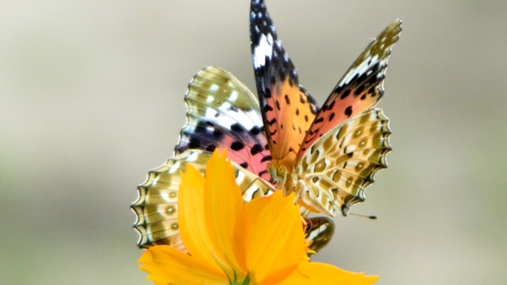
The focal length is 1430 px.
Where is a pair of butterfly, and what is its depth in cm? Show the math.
Position in the image: (278, 135)
Opposite edges: (131, 205), (382, 93)
Apparent size = √((382 - 131)² + (205 - 93)²) = 275 px
Real size ≈ 5.8 cm
Depth = focal length · real size / apparent size = 1430 · 5.8 / 275 = 30.2 cm
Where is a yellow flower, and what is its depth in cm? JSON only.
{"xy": [261, 273], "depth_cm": 25.3}
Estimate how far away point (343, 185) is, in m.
0.303
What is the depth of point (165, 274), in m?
0.257
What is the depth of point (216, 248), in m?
0.258
